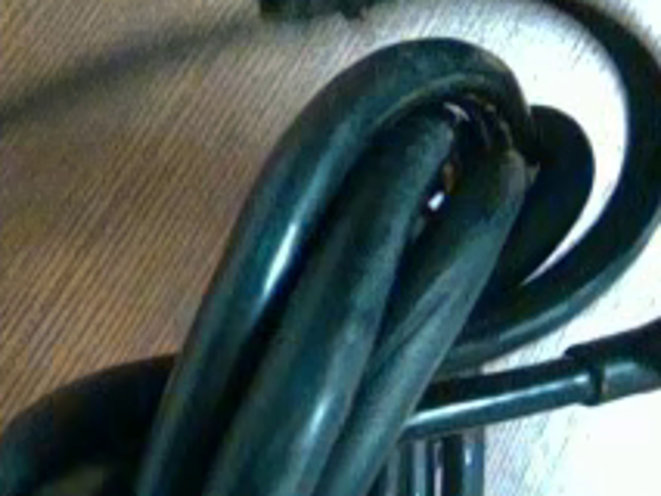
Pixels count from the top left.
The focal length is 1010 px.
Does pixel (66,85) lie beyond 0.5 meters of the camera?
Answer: no
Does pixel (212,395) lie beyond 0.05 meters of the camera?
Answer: yes
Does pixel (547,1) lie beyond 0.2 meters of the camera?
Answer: yes
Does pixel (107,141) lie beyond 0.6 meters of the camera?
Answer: no
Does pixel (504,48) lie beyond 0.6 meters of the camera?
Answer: no
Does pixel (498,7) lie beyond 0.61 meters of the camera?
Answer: no
